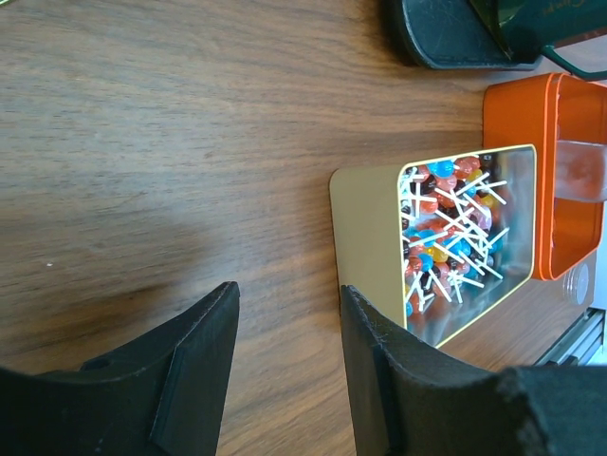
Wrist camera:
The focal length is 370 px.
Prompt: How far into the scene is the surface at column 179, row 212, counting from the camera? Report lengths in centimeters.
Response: 16.6 cm

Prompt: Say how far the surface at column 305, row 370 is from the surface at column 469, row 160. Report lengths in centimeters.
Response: 21.5 cm

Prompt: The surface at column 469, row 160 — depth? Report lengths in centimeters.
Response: 30.9 cm

